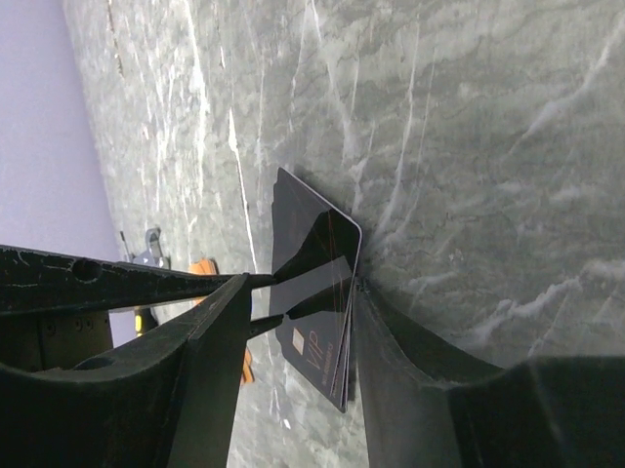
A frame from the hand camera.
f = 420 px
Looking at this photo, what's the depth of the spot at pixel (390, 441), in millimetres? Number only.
71
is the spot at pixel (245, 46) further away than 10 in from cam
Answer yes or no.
no
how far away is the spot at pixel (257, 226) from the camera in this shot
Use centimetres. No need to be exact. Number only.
22
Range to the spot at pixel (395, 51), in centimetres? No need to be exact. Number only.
12
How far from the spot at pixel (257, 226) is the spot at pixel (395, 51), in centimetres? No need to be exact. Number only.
12
